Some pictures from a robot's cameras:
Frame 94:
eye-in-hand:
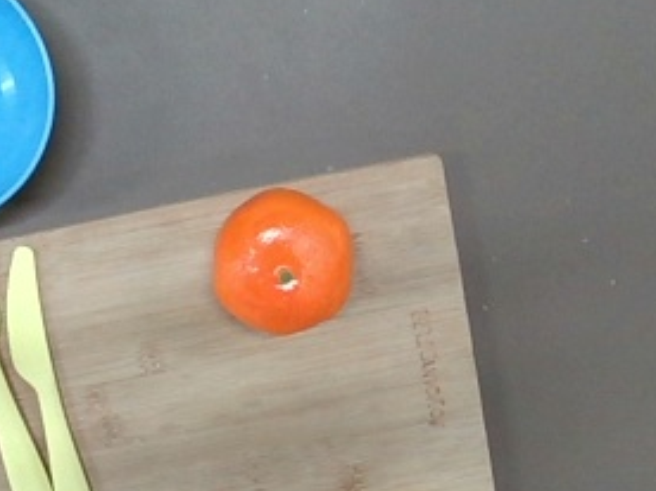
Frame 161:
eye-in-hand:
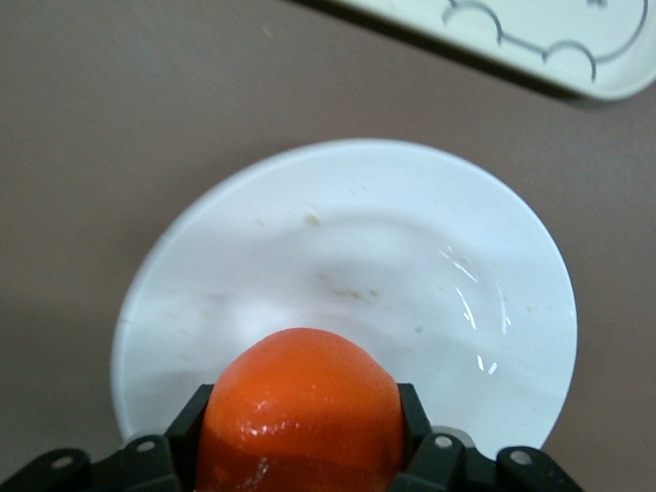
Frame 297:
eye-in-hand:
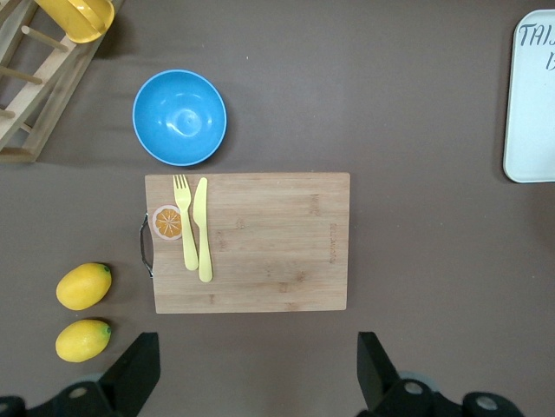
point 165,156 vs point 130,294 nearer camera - Point 165,156
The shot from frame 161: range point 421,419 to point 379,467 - 2.1 centimetres
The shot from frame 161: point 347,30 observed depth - 18.2 centimetres
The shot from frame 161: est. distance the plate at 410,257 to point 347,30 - 11.0 centimetres
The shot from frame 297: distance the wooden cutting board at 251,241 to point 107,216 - 24.5 centimetres
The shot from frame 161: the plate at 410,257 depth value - 19.5 centimetres
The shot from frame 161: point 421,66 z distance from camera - 19.1 centimetres
